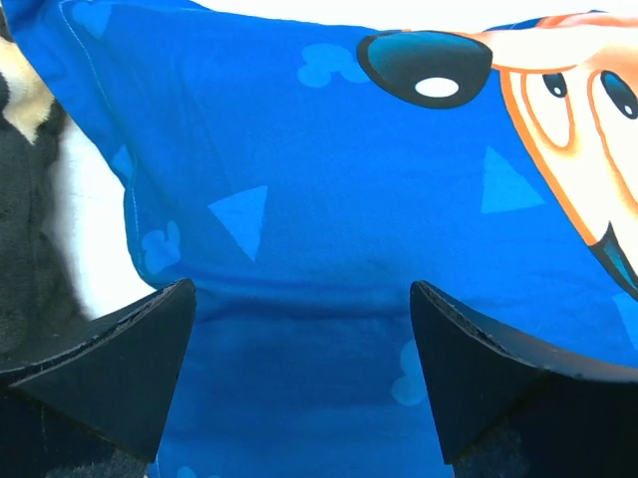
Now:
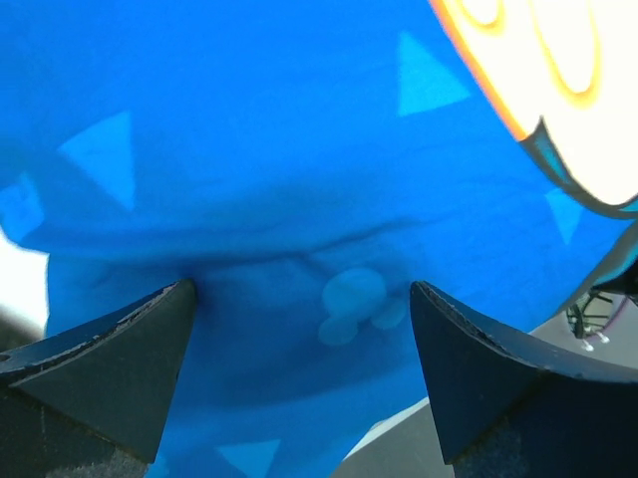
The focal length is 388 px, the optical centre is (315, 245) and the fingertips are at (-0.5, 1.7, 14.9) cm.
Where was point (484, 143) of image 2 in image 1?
[557, 244]
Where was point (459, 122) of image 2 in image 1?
[531, 225]
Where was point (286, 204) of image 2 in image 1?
[377, 276]
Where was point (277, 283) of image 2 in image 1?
[362, 339]
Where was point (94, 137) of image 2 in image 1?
[237, 201]
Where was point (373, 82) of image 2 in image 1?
[459, 186]
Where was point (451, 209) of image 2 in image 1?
[520, 299]
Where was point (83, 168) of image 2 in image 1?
[222, 223]
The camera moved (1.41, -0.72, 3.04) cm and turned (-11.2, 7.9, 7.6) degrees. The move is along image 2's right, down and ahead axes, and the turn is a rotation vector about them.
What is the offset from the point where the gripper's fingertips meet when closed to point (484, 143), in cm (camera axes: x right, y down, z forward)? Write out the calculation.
In image 1: (557, 244)
Lens distortion: small
Corrected for the turn = (557, 244) rotated by (11.2, -7.9, -7.6) degrees = (486, 143)
Shift in x = 486 − 484 = 2 px, too small to triangulate
Depth by eye ≈ 16.3 cm
Right of the camera = (x − centre x) × depth / focal length = (484 − 315) × 16.3 / 388 = 7.1 cm
Down from the camera = (y − centre y) × depth / focal length = (143 − 245) × 16.3 / 388 = -4.3 cm
Offset = (right, down, depth) − fingertips = (7.1, -4.3, 16.3) − (-0.5, 1.7, 14.9) = (7.6, -6.0, 1.4) cm
If I closed now, would that point be between the fingertips? no
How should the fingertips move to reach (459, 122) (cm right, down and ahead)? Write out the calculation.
In image 1: (531, 225)
Lens distortion: small
Corrected for the turn = (531, 225) rotated by (11.2, -7.9, -7.6) degrees = (462, 127)
Shift in y = 127 − 122 = 5 px, too small to triangulate
Depth by eye ≈ 15.7 cm
Right of the camera = (x − centre x) × depth / focal length = (459 − 315) × 15.7 / 388 = 5.8 cm
Down from the camera = (y − centre y) × depth / focal length = (122 − 245) × 15.7 / 388 = -5.0 cm
Offset = (right, down, depth) − fingertips = (5.8, -5.0, 15.7) − (-0.5, 1.7, 14.9) = (6.3, -6.7, 0.8) cm
If I closed now, would that point be between the fingertips? no
